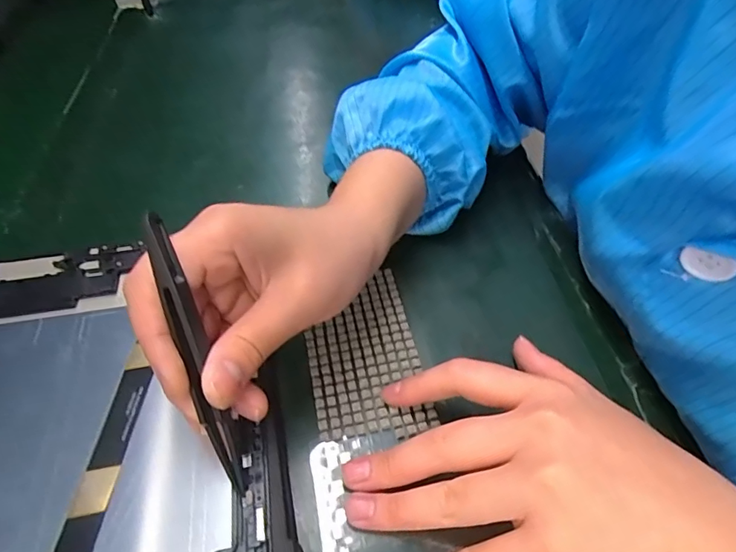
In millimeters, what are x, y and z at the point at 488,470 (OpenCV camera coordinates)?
(47, 76, 182)

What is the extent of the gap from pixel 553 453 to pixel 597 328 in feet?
0.394

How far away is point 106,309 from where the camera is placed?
247 mm

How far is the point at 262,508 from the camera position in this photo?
7.16 inches

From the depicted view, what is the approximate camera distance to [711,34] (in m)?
0.184

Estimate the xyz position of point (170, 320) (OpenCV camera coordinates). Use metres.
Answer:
(-0.071, 0.016, 0.166)

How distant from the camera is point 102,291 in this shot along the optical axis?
0.825 ft

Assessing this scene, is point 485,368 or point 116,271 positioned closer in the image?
point 485,368

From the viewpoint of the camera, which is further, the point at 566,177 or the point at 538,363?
the point at 566,177

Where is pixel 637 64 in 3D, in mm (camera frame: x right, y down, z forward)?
(135, -106, 232)

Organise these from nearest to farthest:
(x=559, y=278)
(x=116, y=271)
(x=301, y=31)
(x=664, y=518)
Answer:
(x=664, y=518) → (x=116, y=271) → (x=559, y=278) → (x=301, y=31)

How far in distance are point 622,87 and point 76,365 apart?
0.312 meters

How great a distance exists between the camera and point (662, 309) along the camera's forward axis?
0.208m

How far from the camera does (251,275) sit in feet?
0.618

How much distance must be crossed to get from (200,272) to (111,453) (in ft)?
0.298

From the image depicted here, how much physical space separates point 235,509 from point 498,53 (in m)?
0.288

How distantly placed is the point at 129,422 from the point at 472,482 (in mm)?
149

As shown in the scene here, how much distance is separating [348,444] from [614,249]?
161mm

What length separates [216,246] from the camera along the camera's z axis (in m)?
0.177

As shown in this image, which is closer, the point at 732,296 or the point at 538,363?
the point at 732,296

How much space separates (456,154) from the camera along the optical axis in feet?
0.899

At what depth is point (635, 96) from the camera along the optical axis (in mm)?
244

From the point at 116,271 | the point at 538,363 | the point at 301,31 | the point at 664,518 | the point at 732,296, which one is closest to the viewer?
the point at 664,518
